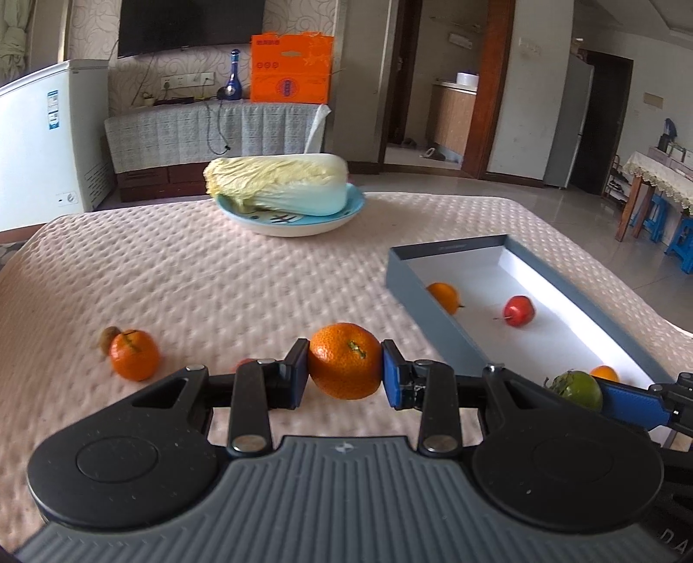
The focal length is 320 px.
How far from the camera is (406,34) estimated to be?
8.967 feet

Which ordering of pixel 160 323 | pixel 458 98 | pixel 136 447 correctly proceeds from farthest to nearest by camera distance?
pixel 458 98 → pixel 160 323 → pixel 136 447

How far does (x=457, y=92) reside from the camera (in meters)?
2.778

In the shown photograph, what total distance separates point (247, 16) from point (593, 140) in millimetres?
3837

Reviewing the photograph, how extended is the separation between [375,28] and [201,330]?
7.152ft

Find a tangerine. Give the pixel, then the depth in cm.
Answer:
[344, 360], 13.0 cm

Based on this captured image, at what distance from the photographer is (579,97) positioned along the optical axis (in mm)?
2311

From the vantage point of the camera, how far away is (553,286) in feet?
1.006

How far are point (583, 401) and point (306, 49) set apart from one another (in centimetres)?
169.6

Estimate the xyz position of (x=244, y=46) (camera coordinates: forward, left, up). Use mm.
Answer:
(1521, 606, 1346)

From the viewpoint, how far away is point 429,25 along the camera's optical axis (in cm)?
268.1

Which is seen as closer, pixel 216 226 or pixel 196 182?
pixel 216 226

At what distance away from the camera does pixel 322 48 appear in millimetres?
1321

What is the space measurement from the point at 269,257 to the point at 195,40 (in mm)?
1874

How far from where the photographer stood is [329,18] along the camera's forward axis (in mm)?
1589

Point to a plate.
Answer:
(299, 223)

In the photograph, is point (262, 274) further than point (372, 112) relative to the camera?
No

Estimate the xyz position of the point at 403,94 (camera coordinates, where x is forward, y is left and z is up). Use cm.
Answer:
(310.9, -62.3, 192.0)

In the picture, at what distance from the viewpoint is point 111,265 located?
0.303 m
